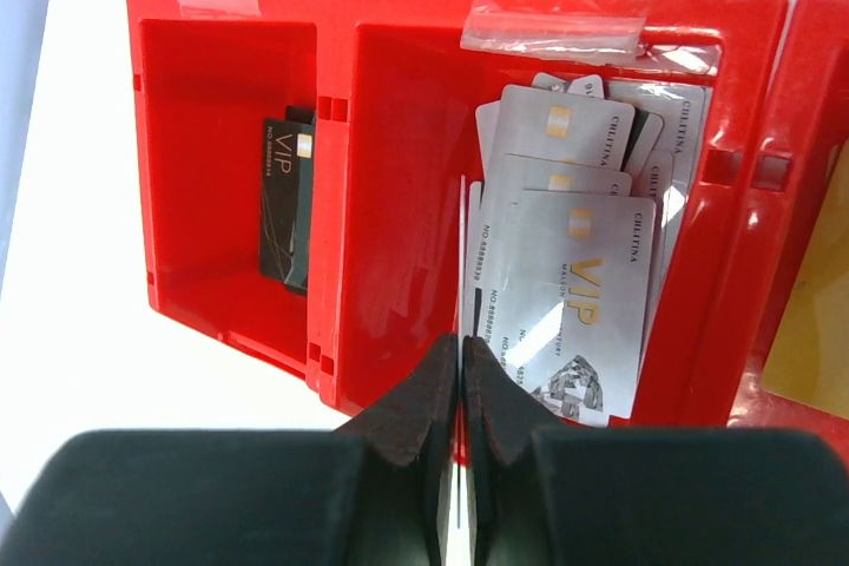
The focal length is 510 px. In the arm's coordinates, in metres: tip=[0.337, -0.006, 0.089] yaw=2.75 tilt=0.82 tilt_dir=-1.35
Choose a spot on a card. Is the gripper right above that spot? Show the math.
Card: at (561, 333)
Going straight down, the gripper lands at: (551, 293)
Offset right in the picture ≈ 0.005 m
Offset up in the picture ≈ -0.015 m
Picture right, in the arm's axes = (cos(yaw), sin(yaw)) = (cos(2.75), sin(2.75)) = (-0.924, 0.382)
Picture up, in the arm's axes = (-sin(yaw), cos(yaw)) = (-0.382, -0.924)
Move = offset right × picture right + offset up × picture up = 0.005 × (-0.924, 0.382) + (-0.015) × (-0.382, -0.924) = (0.001, 0.016) m
Goal = tip + move = (0.337, -0.006) + (0.001, 0.016) = (0.338, 0.010) m
Distance to move = √(0.001² + 0.016²) = 0.016 m
Lined up (within 0.02 m)? 0.016 < 0.02, so yes
